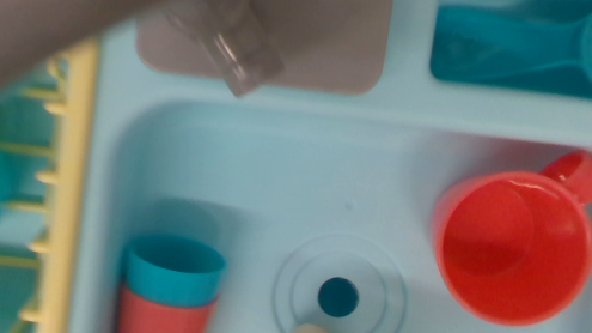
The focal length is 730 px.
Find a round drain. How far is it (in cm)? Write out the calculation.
Pixel: (340, 284)
Endpoints: (280, 271), (402, 317)
Size in the image = sqrt((402 - 280)^2 + (317 - 271)^2) = 130 px
Actual size ≈ 5.8 cm
Distance from the camera = focal length * actual size / size in the image = 730 * 5.8 / 130 = 32.6 cm
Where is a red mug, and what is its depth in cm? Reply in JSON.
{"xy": [513, 236], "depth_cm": 31.8}
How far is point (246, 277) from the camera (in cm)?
32.8
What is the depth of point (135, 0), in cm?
11.6
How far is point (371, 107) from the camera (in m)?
0.257
